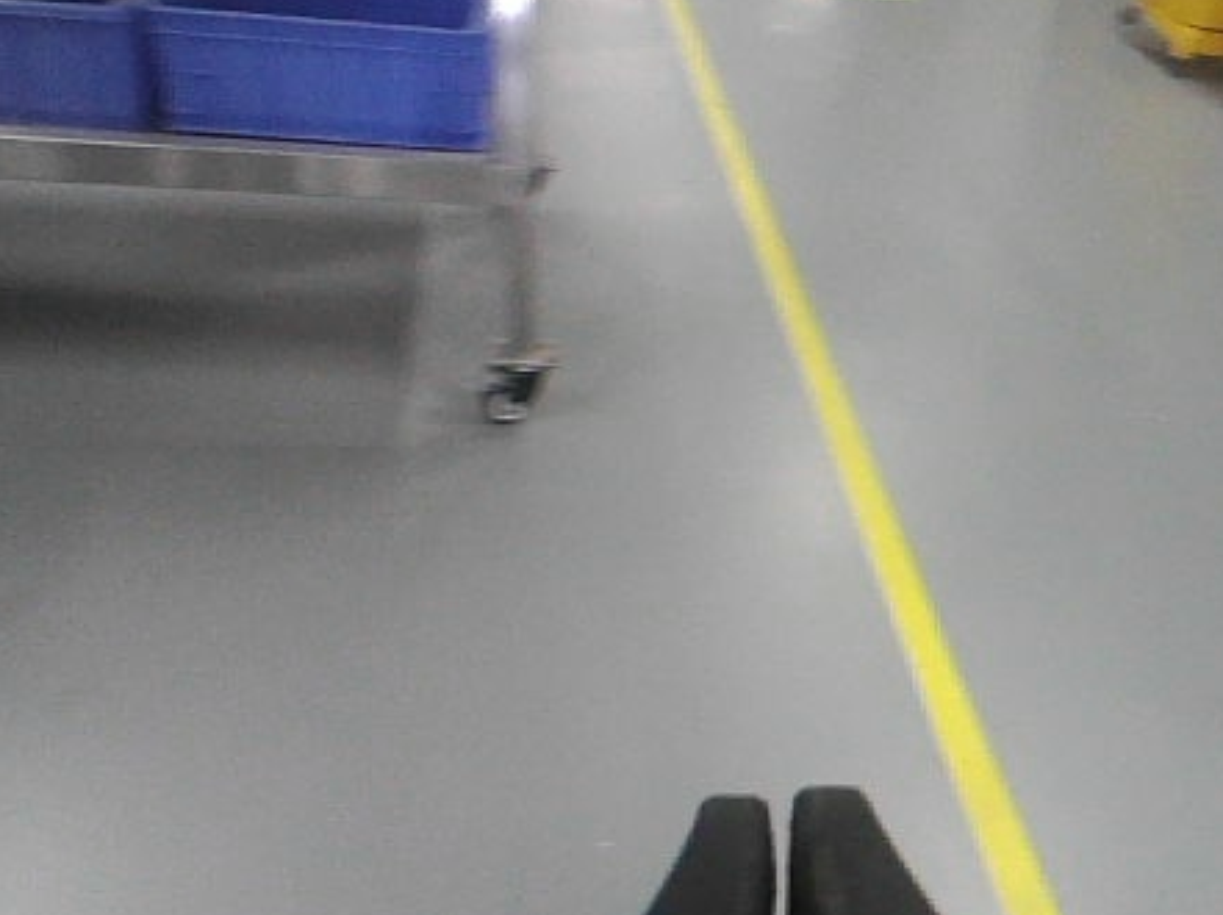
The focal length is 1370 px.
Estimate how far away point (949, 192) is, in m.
2.96
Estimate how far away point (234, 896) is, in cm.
130.2
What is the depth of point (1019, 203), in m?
2.94
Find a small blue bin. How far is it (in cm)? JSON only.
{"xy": [275, 40], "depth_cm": 174.6}
